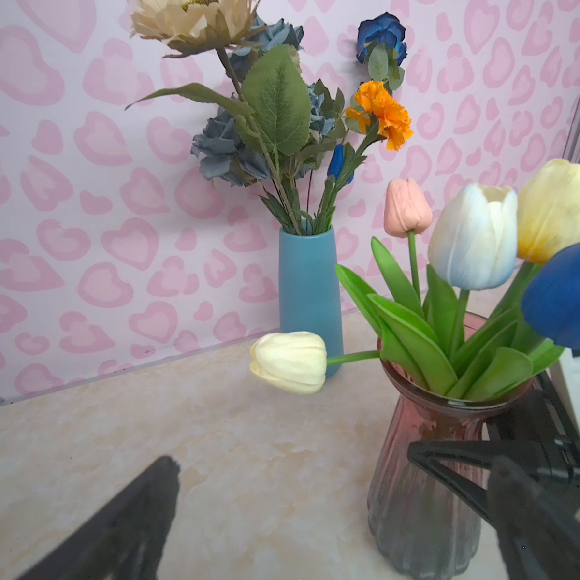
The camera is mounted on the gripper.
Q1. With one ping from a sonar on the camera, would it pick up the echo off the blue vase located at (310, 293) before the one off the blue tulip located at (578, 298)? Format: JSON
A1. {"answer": "no"}

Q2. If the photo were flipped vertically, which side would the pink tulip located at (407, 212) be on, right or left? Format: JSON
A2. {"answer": "right"}

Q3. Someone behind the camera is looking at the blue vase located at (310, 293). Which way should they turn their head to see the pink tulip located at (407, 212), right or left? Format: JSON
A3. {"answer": "right"}

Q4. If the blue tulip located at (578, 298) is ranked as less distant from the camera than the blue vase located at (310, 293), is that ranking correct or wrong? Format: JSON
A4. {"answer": "correct"}

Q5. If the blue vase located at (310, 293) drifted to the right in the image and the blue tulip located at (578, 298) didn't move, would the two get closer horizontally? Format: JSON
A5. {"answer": "yes"}

